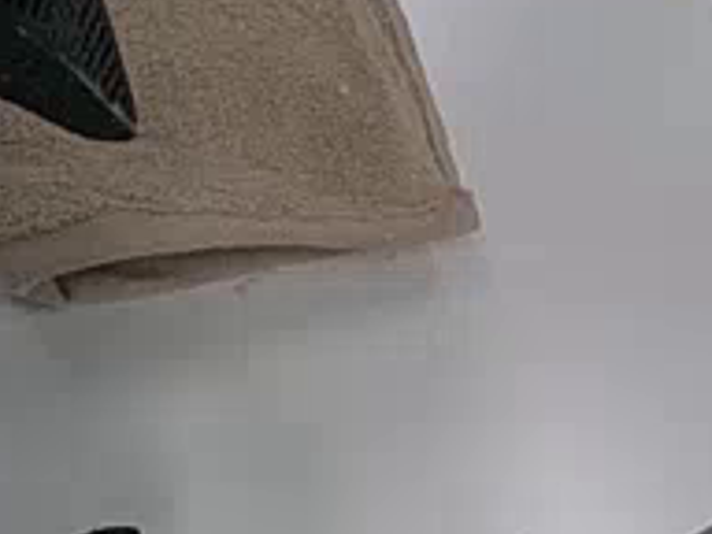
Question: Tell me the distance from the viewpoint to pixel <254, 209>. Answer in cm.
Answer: approx. 25.7 cm

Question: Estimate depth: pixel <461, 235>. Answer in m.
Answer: approx. 0.302 m

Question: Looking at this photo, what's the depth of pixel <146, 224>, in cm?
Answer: approx. 23.3 cm

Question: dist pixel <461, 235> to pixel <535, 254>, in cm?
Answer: approx. 3.7 cm

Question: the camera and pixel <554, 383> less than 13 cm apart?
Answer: no

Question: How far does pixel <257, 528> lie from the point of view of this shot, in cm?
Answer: approx. 23.5 cm

